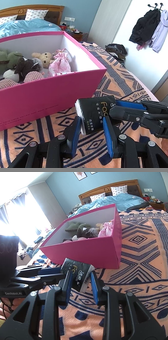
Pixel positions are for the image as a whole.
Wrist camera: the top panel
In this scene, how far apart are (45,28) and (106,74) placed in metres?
1.365

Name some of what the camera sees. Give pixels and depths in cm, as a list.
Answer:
- pink box (37, 100): 14.0 cm
- black tissue pack (96, 114): 12.1 cm
- pink drawstring bag (60, 64): 26.1 cm

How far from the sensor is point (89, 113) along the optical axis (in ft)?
0.390

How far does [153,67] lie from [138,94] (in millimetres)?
1176

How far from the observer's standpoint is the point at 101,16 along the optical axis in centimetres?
184.0

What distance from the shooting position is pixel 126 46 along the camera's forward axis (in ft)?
5.004

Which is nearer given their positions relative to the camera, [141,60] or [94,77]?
[94,77]

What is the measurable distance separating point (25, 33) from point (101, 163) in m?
0.401

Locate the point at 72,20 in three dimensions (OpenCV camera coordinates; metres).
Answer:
(-0.303, -1.496, 1.914)

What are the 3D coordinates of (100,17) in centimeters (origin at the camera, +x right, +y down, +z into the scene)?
(33.3, -159.8, 188.6)

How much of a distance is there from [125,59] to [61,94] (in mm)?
1685

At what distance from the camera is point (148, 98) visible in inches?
13.32

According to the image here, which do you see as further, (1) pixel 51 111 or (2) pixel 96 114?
(1) pixel 51 111

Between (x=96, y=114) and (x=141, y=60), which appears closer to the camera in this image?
(x=96, y=114)

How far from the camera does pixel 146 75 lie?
4.198ft

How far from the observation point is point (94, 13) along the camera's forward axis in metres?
1.955

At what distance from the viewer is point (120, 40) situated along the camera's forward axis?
1601 mm

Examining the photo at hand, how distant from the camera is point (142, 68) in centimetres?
132.7
